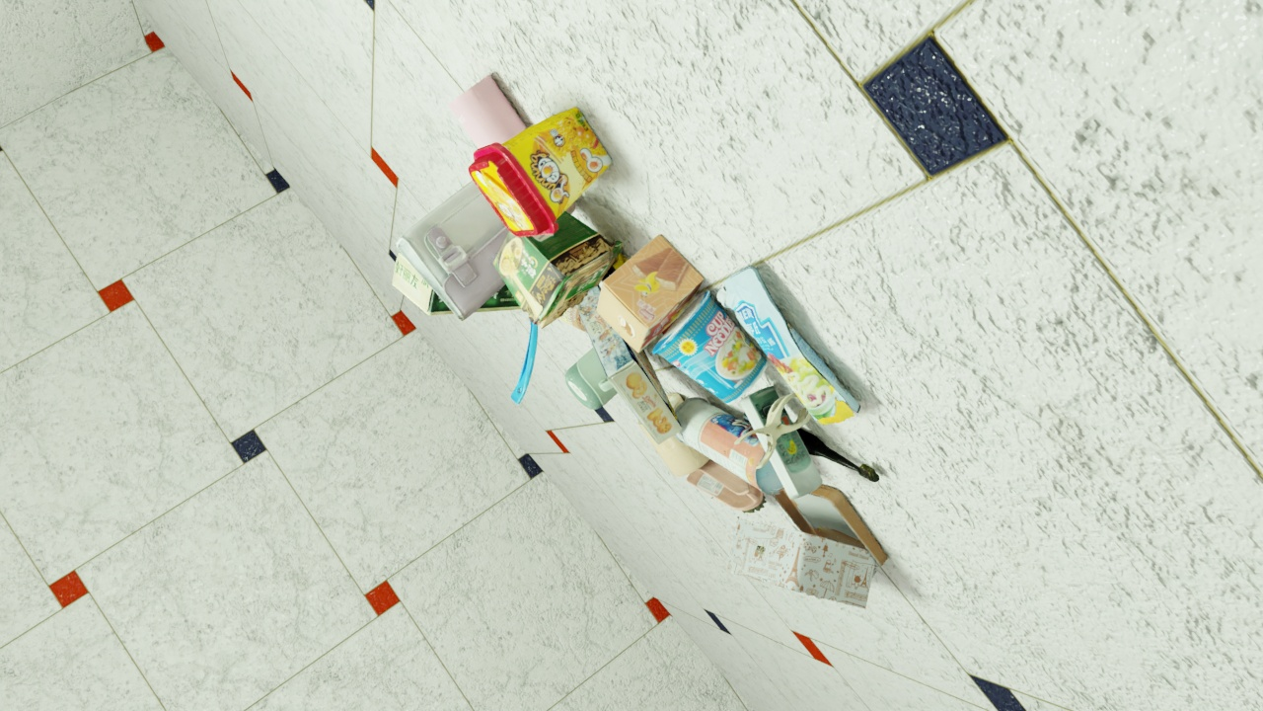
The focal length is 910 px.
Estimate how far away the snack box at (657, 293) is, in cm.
107.5
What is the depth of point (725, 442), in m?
1.19
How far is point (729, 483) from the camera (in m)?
1.38
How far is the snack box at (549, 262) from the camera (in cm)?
111.7
